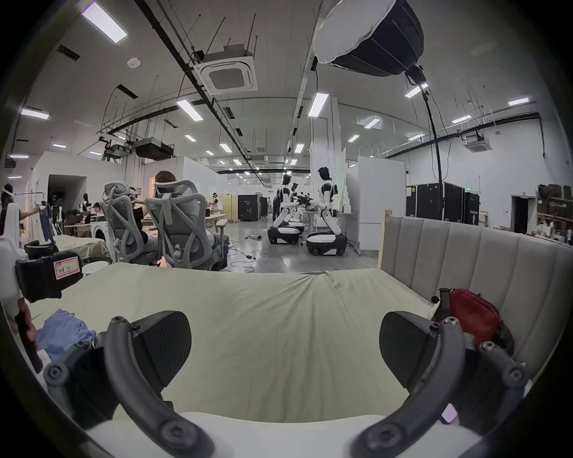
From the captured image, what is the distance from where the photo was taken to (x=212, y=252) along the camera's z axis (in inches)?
53.28

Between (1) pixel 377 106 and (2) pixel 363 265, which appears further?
(1) pixel 377 106

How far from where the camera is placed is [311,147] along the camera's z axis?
5612 mm

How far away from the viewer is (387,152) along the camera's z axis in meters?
6.42

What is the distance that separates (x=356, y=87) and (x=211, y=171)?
6806 millimetres

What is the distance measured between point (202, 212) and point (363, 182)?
2616 mm

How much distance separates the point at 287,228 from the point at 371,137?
5971 mm

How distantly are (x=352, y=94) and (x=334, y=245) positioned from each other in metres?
5.38

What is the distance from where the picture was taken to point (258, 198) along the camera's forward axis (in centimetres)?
747.9

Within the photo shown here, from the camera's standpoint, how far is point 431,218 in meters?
2.81

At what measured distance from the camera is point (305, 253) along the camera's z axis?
2.98m

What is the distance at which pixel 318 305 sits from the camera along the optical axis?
62.8 cm

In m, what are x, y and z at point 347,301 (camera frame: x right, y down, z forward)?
(0.255, 0.303, 0.641)

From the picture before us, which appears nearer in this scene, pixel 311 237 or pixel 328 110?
pixel 311 237

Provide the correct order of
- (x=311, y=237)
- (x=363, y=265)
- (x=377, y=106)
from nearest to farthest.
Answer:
(x=363, y=265) → (x=311, y=237) → (x=377, y=106)

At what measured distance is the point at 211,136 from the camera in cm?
622.3

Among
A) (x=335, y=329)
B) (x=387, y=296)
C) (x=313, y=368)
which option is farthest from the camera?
(x=387, y=296)

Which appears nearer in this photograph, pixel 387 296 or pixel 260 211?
pixel 387 296

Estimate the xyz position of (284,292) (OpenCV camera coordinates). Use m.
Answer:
(-0.009, 0.290, 0.749)

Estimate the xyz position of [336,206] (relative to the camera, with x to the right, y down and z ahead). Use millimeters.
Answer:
(1003, -455, 3321)

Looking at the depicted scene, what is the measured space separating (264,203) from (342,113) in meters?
5.17

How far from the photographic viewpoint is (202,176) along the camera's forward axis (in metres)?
6.69

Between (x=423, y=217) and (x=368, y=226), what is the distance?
172.9cm
